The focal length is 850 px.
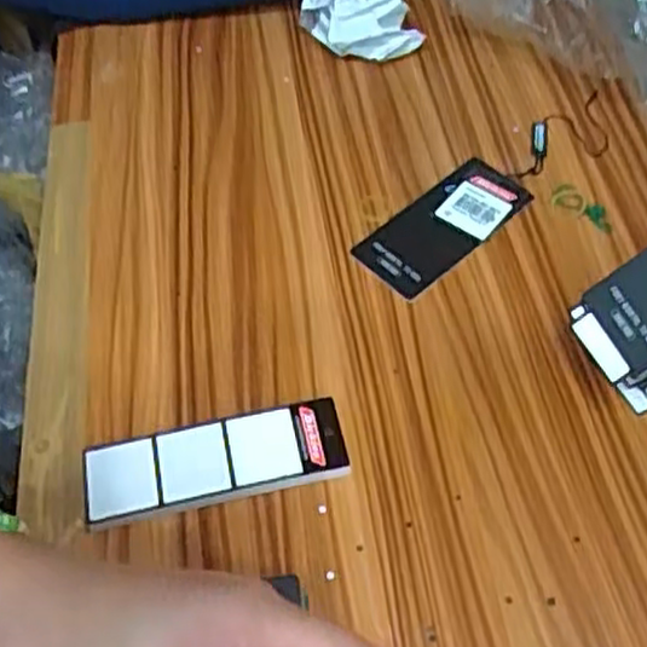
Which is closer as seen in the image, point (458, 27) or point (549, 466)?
point (549, 466)

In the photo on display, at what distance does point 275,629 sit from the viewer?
24.7 centimetres

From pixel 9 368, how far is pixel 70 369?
21.7cm

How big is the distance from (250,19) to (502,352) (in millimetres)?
313

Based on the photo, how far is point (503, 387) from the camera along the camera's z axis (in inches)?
17.10

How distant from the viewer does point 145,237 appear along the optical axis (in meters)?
0.492

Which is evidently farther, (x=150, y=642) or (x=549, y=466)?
(x=549, y=466)

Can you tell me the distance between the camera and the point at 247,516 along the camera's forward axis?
16.04 inches

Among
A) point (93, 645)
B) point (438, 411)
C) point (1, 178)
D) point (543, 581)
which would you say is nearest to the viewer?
point (93, 645)

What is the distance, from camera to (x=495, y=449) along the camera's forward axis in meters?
0.415

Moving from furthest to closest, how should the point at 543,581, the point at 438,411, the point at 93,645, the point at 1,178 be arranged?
the point at 1,178 > the point at 438,411 > the point at 543,581 > the point at 93,645

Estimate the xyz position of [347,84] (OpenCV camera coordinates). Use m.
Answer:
(0.017, -0.165, 0.579)

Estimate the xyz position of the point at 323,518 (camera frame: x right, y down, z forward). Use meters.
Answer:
(0.000, 0.090, 0.400)

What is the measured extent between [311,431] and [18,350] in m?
0.315

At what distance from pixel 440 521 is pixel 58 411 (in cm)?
19.5

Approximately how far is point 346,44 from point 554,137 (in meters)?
0.152

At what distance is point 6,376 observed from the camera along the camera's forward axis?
64.7cm

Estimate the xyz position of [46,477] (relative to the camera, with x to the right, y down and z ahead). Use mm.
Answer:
(-131, 72, 414)

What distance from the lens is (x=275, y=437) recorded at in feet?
1.343

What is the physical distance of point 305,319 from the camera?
0.464m

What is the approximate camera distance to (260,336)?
45.7 centimetres

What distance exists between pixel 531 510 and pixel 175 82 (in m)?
0.359

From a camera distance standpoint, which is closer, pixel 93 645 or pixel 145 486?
pixel 93 645
